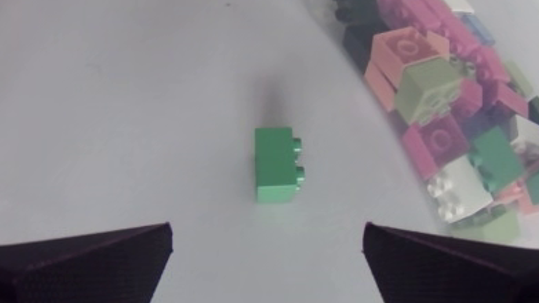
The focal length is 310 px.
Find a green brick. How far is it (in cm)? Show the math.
Position in the image: (279, 172)
Opposite edges: (255, 165), (295, 165)
Size in the image = 295 - 255 = 40 px
Physical size ≈ 1.9 cm
Depth = focal length × physical size / size in the image = 310 × 1.9 / 40 = 14.7 cm
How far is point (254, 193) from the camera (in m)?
0.18
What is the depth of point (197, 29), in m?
0.23
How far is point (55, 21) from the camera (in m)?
0.23
